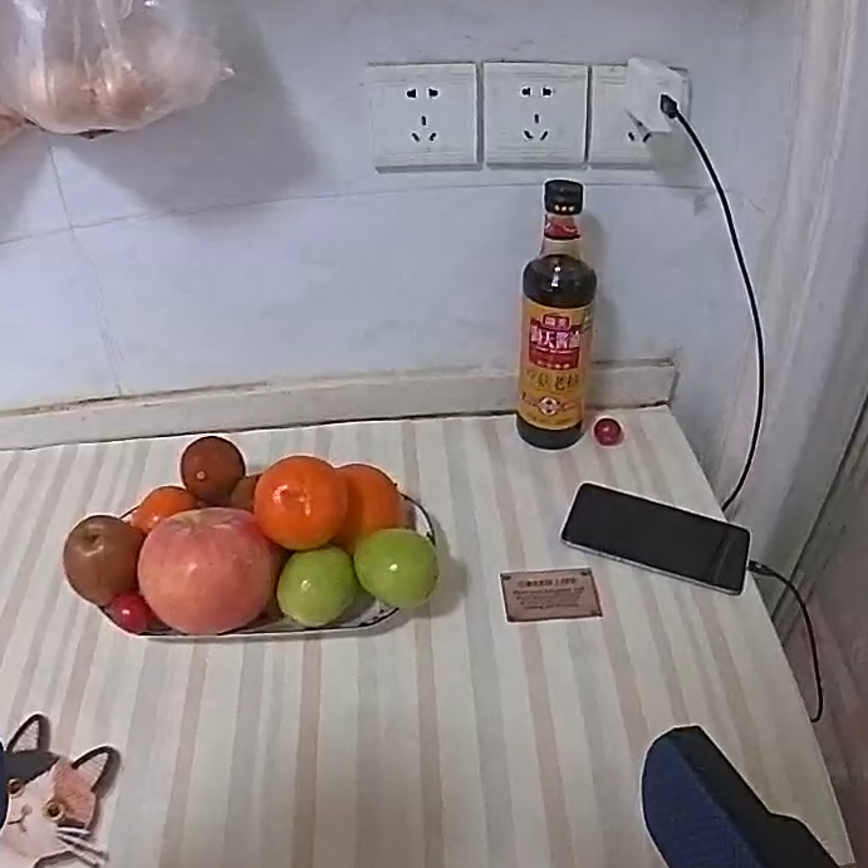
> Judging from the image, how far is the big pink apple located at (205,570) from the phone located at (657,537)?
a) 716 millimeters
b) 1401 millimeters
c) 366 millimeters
c)
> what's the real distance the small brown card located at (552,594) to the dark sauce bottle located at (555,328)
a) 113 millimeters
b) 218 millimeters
b)
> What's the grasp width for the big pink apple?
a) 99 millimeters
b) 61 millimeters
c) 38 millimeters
a)
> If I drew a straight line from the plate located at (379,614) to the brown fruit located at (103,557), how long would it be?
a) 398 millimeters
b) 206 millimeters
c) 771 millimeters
b)
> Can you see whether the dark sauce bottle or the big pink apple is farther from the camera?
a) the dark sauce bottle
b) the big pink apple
a)
